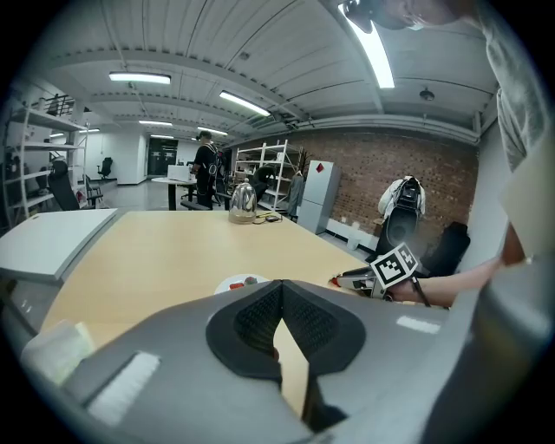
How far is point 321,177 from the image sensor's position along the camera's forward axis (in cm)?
239.7

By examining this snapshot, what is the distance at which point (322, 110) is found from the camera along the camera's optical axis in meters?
2.51

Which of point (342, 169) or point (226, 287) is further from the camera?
point (342, 169)

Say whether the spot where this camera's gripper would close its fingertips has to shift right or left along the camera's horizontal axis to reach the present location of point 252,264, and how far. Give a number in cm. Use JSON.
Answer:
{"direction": "left", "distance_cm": 9.2}

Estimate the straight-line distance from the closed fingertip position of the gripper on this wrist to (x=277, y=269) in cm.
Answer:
30.9

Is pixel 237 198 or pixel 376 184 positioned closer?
pixel 237 198

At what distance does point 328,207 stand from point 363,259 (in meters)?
1.25

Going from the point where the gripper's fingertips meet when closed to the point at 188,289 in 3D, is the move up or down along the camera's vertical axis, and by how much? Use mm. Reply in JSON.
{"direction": "down", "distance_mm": 114}

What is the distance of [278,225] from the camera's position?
776 mm

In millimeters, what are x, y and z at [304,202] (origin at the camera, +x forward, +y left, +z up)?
(2727, -539, 333)

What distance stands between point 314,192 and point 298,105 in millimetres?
2166

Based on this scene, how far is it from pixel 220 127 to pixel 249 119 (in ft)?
5.67

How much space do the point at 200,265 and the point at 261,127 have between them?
4.51 m

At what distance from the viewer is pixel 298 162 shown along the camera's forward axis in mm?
3370

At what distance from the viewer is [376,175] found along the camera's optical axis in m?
2.13

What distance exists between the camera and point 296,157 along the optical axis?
11.577 ft

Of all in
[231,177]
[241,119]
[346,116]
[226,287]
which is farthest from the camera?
[231,177]

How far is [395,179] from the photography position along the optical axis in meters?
1.89

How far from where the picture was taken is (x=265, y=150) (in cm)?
375.0

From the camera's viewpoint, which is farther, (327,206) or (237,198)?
(327,206)

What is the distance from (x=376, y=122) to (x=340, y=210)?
1927mm

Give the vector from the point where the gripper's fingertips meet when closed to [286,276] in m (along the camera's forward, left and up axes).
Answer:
(0.264, -0.014, -0.122)

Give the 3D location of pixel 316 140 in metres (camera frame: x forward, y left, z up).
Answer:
(3.007, -0.939, 1.982)

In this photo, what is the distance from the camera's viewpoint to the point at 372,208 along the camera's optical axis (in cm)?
226.2

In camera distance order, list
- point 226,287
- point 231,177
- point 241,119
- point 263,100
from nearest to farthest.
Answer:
point 226,287 → point 263,100 → point 241,119 → point 231,177

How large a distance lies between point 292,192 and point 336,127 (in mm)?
1839

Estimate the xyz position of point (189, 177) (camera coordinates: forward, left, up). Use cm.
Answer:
(195.4, 155.5, 70.8)
